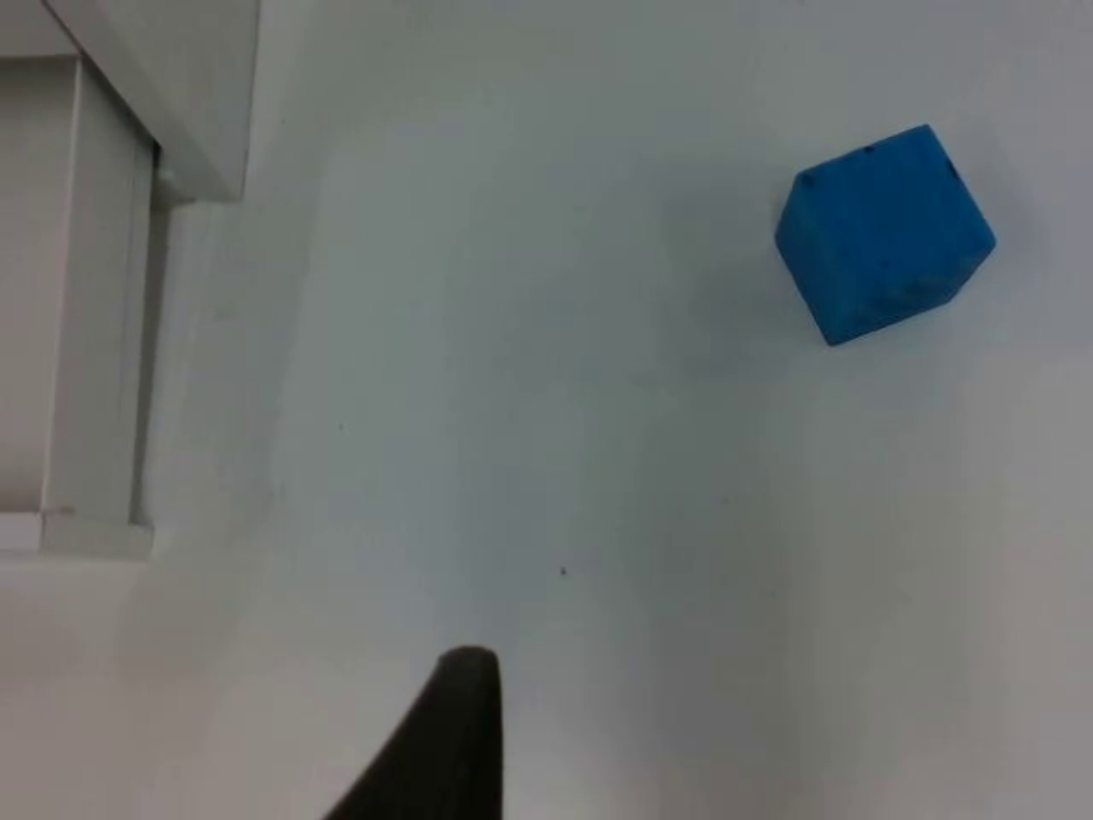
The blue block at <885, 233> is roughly 7 centimetres across.
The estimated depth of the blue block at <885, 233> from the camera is 35 centimetres.
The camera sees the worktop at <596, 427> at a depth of 39 centimetres.
